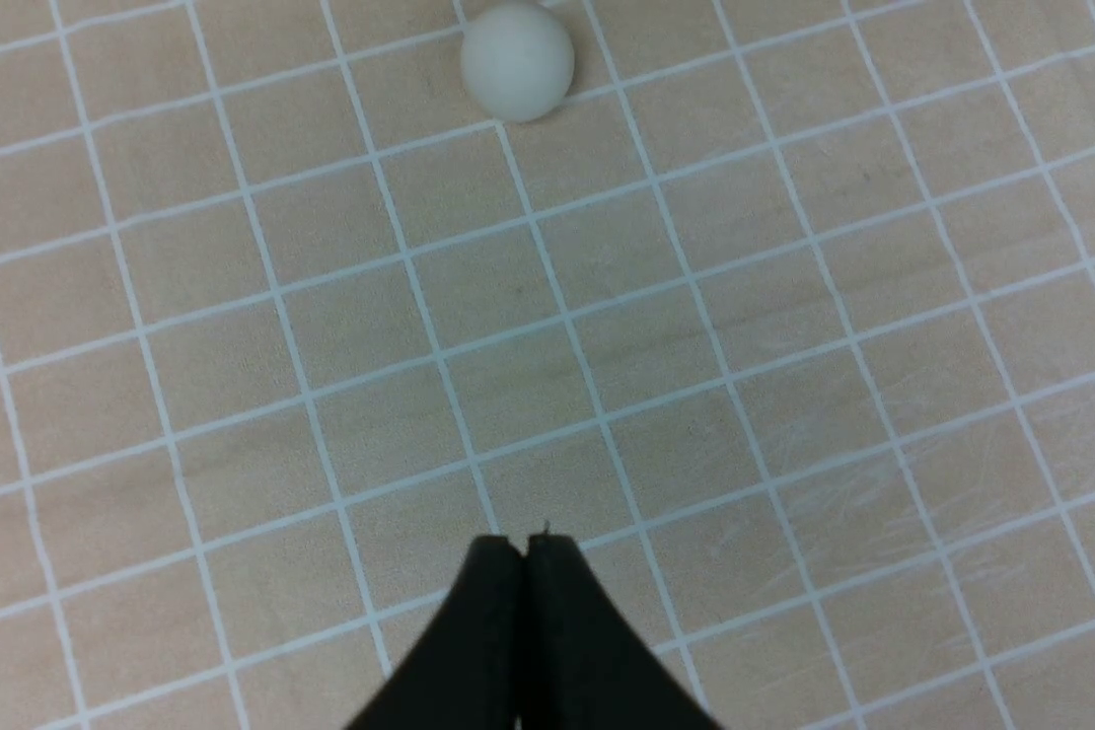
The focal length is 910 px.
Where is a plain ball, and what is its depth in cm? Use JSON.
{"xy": [519, 52], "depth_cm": 30.8}
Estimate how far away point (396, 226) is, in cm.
32.9
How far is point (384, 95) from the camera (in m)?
0.339
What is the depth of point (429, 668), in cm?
8.3
